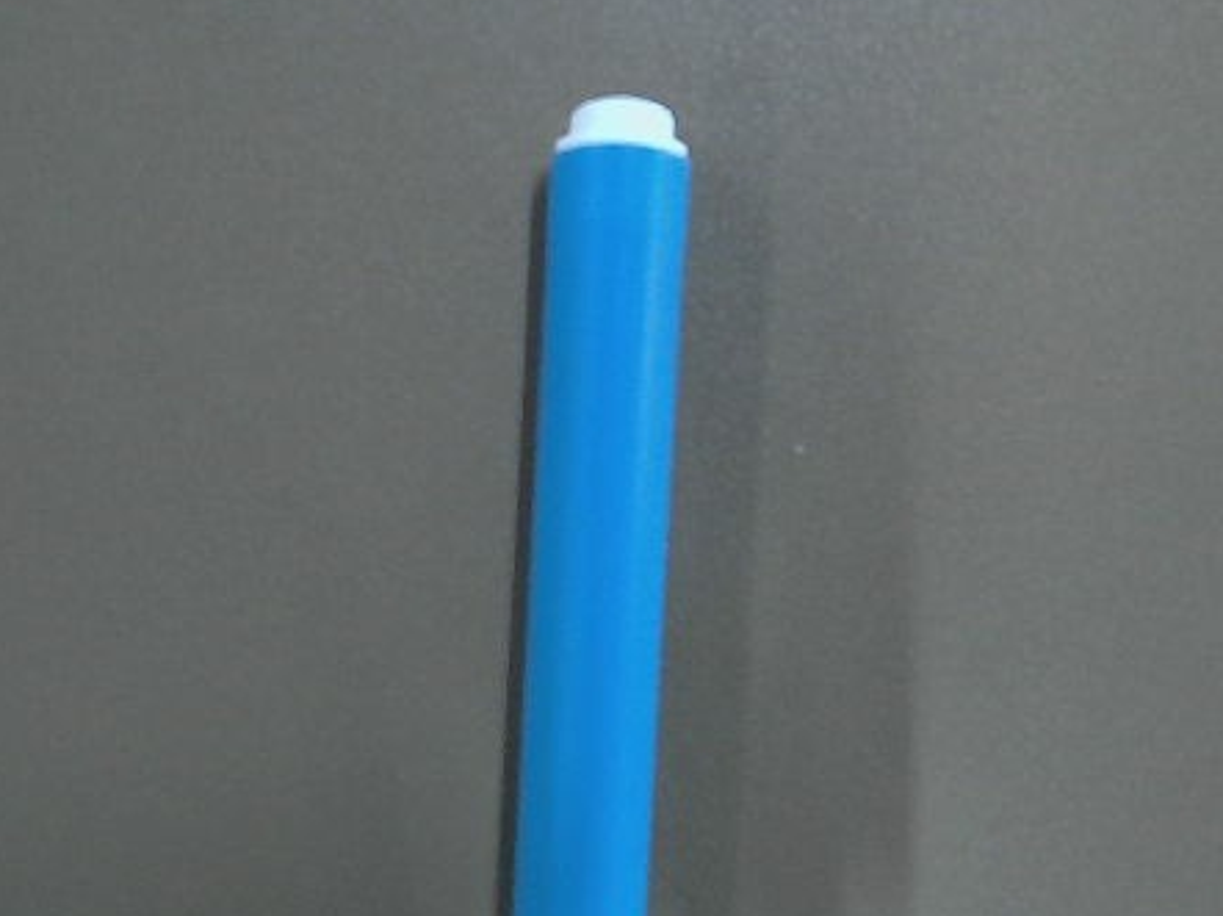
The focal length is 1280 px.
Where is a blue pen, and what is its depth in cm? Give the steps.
Position in the image: (615, 222)
Edges: (530, 599), (663, 607)
Size in pixels = √((663 − 530)² + (607 − 599)²) = 133 px
Physical size ≈ 1.5 cm
Distance = focal length × physical size / size in pixels = 1280 × 1.5 / 133 = 14.4 cm
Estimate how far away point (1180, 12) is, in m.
0.158
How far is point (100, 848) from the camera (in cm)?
15.3
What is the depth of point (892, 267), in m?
0.157
